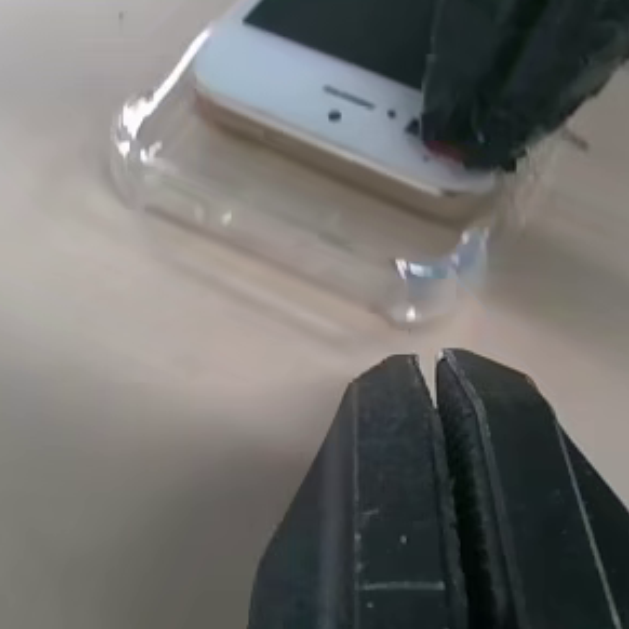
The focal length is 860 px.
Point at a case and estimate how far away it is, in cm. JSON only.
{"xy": [407, 262], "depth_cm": 11.7}
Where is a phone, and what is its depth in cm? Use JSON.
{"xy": [312, 68], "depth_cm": 12.8}
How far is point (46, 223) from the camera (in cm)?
12.2
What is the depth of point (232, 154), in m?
0.126
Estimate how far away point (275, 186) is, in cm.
12.3
